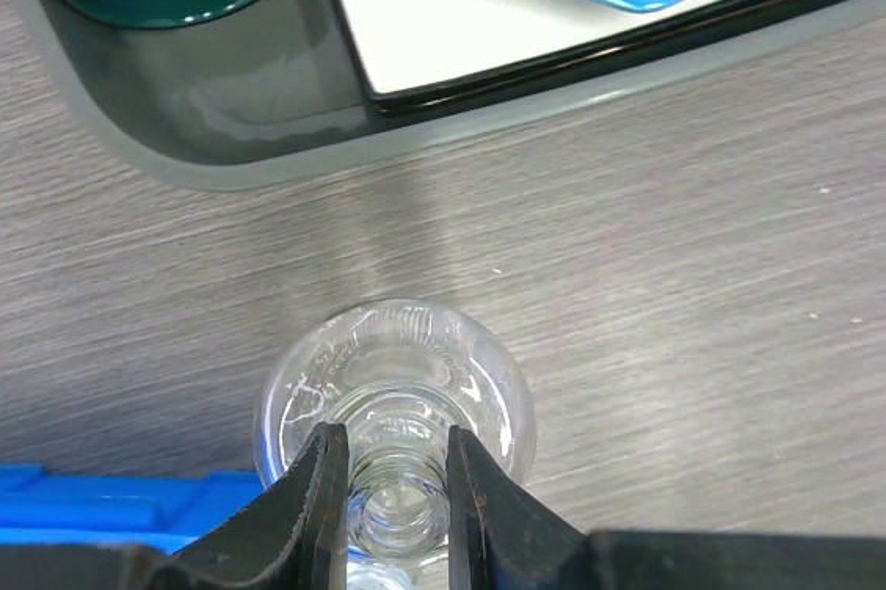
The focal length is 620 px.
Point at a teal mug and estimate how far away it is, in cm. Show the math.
Position in the image: (119, 3)
Endpoints: (71, 5), (246, 5)
Apparent span = 246 − 71 = 175 px
True span ≈ 6.6 cm
Distance from the camera = focal length × true span / apparent span = 620 × 6.6 / 175 = 23.4 cm
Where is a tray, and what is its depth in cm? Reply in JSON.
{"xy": [245, 99], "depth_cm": 26.4}
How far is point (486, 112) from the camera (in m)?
0.21
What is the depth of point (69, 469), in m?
0.30
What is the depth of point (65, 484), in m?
0.28
